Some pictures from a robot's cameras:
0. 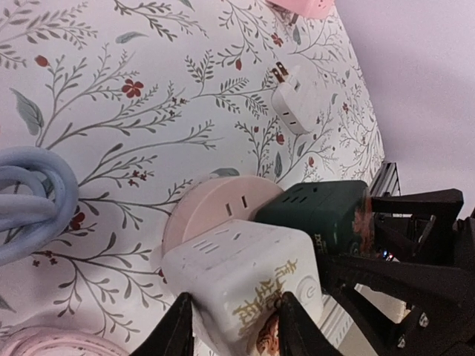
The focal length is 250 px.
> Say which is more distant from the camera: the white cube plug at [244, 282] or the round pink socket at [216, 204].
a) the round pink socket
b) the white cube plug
a)
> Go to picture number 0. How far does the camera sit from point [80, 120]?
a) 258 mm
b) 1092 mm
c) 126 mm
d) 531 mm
c)
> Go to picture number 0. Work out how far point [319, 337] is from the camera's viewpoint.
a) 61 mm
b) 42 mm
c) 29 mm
a)
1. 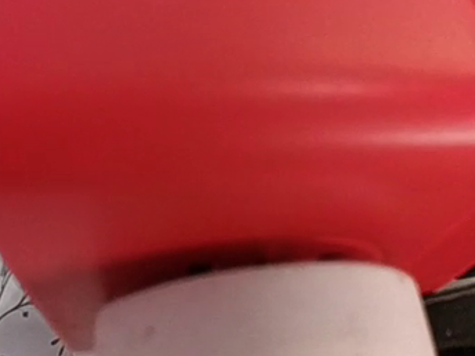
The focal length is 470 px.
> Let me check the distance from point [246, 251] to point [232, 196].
9 mm
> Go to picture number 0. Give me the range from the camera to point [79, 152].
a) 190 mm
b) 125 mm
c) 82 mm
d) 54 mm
b)
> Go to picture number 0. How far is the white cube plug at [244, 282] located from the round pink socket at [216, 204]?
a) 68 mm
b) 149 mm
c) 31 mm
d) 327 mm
a)
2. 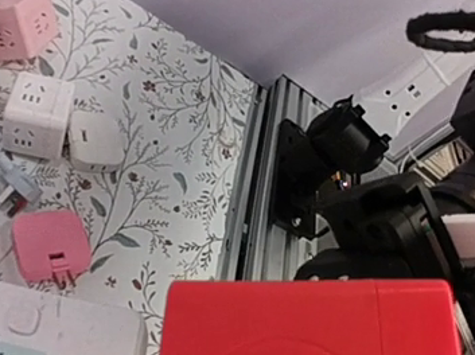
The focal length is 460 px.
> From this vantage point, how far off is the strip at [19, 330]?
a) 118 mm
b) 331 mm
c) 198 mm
c)
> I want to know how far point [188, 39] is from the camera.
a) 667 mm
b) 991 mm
a)
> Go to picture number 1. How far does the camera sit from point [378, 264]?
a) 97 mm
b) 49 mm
b)
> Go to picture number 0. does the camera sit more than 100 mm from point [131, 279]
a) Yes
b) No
a)
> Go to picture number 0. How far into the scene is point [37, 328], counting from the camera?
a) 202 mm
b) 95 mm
b)
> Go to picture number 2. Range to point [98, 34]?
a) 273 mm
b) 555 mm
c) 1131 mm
b)
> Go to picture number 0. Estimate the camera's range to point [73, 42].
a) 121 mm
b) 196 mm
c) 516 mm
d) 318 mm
a)
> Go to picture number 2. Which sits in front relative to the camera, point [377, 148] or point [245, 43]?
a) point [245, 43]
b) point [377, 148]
b)
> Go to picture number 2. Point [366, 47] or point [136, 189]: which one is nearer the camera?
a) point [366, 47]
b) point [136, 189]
b)
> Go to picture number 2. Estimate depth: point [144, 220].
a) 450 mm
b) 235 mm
a)
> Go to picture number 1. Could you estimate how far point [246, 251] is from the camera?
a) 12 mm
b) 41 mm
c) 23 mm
b)
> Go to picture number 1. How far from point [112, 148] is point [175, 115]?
5 mm
